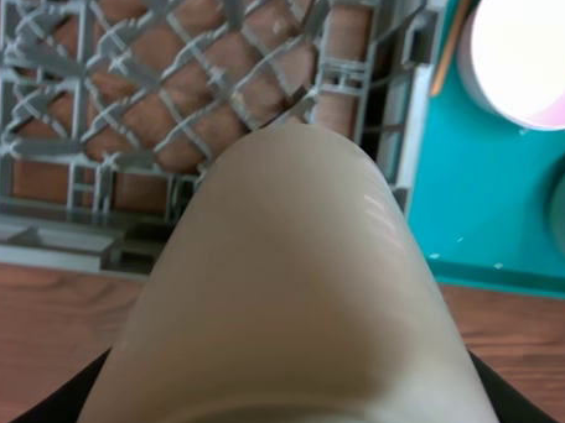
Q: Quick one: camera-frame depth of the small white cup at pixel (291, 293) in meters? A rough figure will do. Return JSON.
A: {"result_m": 0.07}
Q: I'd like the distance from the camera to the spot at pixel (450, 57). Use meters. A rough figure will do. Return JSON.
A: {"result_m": 0.31}
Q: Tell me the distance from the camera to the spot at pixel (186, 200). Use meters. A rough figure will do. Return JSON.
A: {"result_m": 0.30}
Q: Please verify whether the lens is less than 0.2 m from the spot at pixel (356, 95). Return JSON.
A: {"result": false}
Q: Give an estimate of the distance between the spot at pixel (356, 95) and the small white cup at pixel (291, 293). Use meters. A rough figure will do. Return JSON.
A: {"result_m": 0.26}
